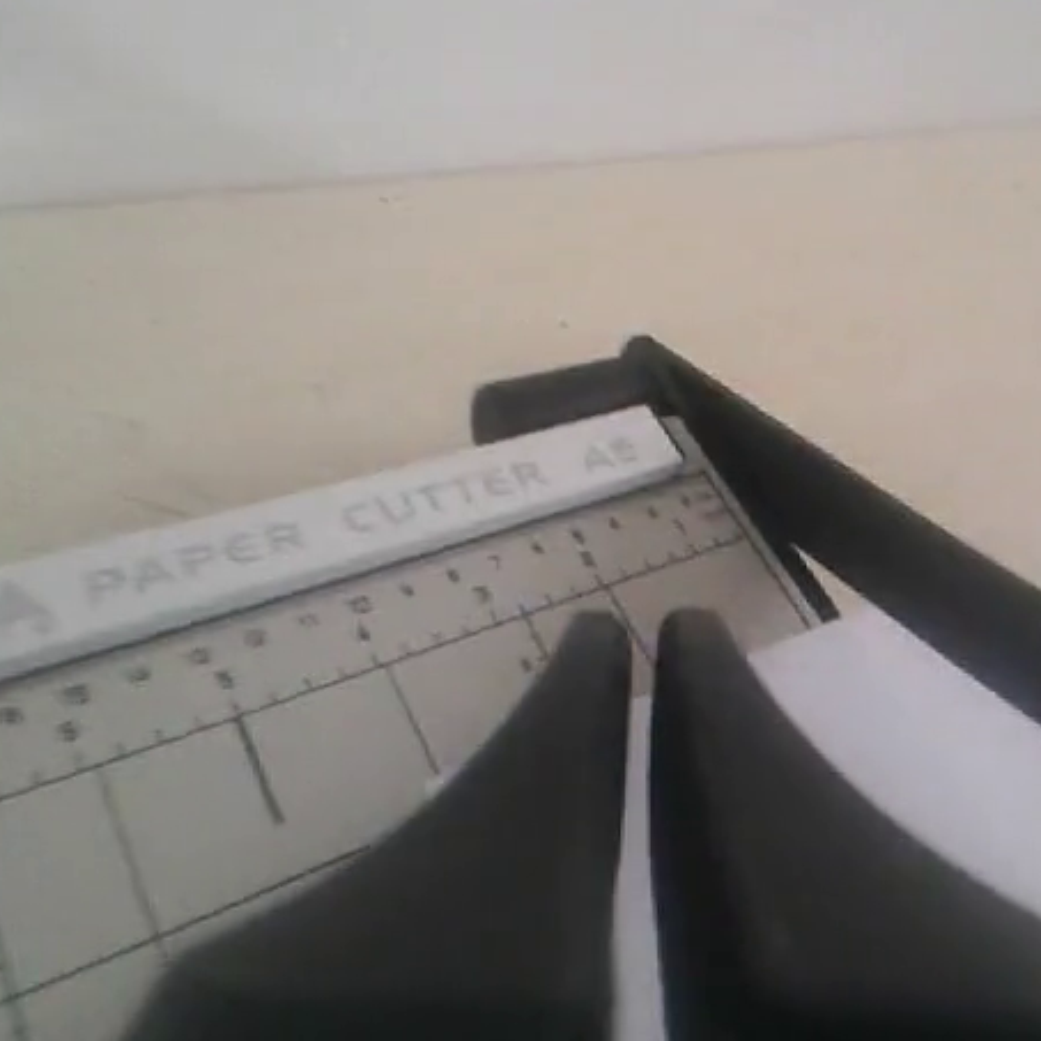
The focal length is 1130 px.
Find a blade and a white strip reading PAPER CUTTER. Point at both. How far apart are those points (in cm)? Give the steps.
Blade: pixel (964, 605), depth ≈ 22.2 cm
White strip reading PAPER CUTTER: pixel (299, 545), depth ≈ 21.1 cm
Gap in the image plane ≈ 12.7 cm
Depth gap = 22.2 − 21.1 = 1.1 cm
Total distance = √(gap in the image plane² + depth gap²) = √(12.7² + 1.1²) = 12.7 cm
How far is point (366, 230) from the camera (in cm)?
34.3
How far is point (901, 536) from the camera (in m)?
0.23
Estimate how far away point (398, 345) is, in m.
0.32
